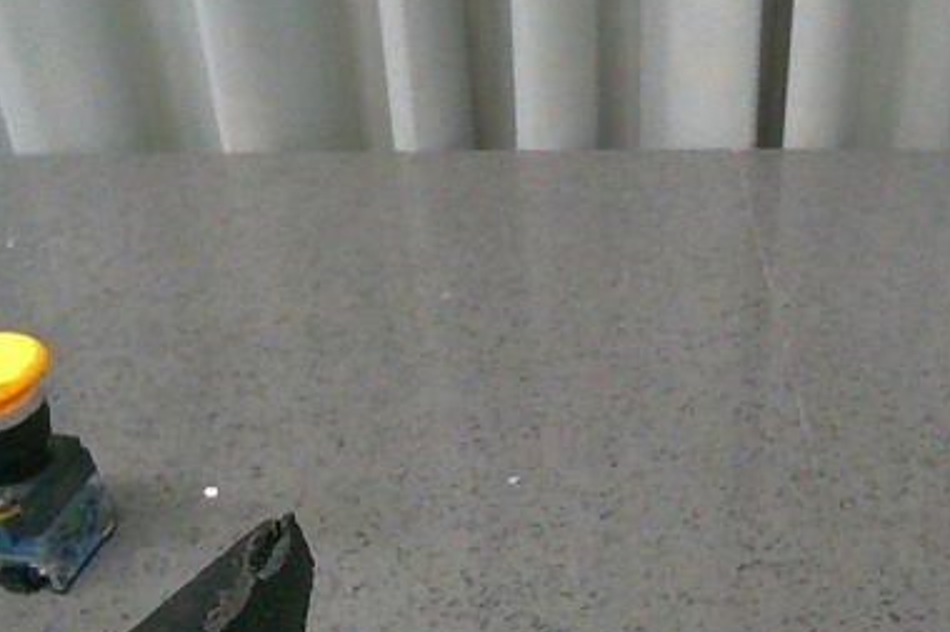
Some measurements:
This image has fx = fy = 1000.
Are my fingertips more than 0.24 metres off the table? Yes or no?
No.
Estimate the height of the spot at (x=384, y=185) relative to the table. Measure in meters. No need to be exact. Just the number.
0.00
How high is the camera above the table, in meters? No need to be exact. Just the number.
0.23
